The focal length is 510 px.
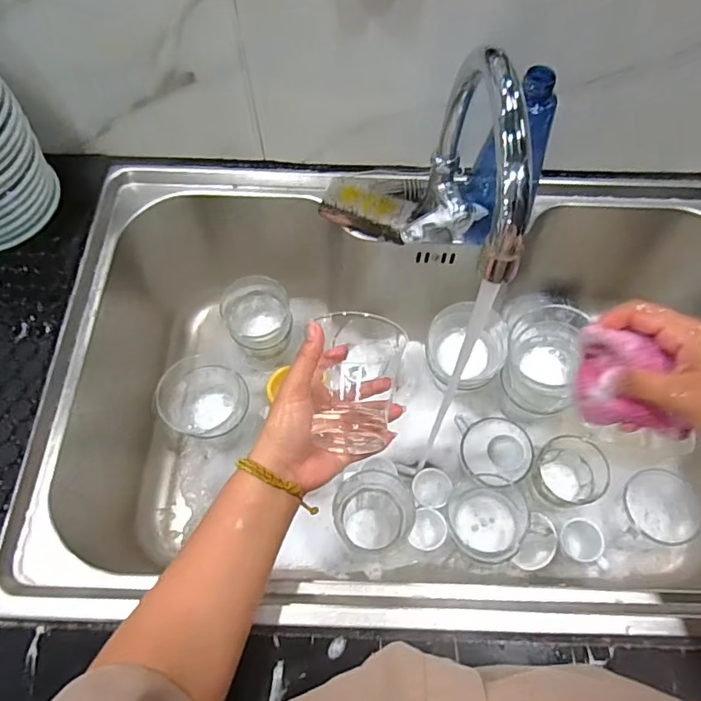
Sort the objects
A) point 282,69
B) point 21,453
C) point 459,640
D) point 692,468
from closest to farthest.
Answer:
point 459,640 → point 21,453 → point 282,69 → point 692,468

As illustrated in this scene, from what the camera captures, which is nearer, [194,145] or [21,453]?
[21,453]

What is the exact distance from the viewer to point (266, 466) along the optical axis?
0.396 m

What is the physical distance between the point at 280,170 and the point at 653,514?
62.8 cm

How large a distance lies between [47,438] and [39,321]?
122 mm

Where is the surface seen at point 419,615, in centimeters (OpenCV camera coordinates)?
(5.6, 21.7, 40.6)

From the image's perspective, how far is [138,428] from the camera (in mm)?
613

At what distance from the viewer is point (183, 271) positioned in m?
0.684

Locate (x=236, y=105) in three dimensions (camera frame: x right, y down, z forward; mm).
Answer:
(-122, -260, 573)

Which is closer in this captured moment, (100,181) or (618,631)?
(618,631)

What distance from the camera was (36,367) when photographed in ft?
1.636

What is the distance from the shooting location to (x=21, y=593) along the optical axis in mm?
407

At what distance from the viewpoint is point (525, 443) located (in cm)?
62.5

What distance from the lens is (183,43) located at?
20.43 inches

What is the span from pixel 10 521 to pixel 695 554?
730 mm

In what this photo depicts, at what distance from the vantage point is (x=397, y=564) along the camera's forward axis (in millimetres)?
620

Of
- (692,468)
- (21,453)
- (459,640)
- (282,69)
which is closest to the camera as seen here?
(459,640)

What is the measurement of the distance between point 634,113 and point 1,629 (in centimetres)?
75.0

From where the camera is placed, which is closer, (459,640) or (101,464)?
(459,640)

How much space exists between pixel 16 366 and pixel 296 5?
1.384ft

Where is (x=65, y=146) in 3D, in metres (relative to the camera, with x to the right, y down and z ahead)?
(-0.327, -0.232, 0.617)

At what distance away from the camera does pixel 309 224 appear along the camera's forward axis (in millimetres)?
670

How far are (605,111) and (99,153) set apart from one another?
22.20 inches
